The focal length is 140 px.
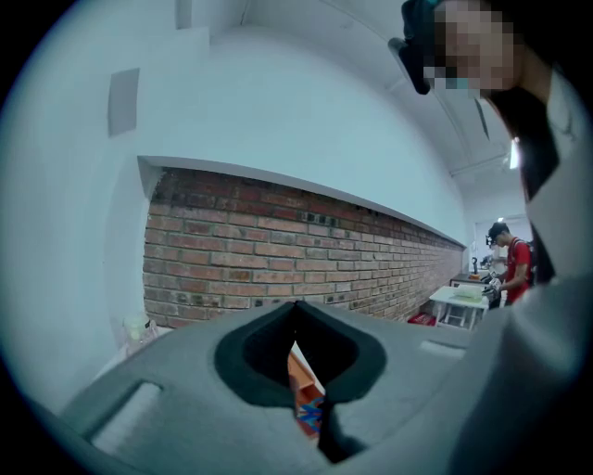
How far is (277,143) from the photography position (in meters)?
0.489

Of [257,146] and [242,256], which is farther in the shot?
[242,256]

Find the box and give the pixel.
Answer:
[301, 377]

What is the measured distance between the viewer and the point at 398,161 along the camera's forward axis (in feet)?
2.821

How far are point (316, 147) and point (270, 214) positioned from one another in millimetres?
371

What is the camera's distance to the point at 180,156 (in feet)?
1.160

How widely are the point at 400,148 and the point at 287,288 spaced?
1.383m

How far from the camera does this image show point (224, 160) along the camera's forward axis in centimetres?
41.3

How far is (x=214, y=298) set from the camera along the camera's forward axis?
0.502 m

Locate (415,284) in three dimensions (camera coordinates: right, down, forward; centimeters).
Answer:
(118.3, 48.1, 110.4)

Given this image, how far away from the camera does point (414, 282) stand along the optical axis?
1.097m

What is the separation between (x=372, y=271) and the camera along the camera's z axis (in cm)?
84.0

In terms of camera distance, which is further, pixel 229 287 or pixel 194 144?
pixel 229 287

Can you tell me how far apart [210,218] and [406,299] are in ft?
5.216

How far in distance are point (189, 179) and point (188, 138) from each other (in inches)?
7.14

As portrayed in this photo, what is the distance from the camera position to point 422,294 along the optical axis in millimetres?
1180

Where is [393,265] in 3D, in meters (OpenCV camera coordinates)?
(0.745, 0.229, 0.941)

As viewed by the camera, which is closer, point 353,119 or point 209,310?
point 209,310
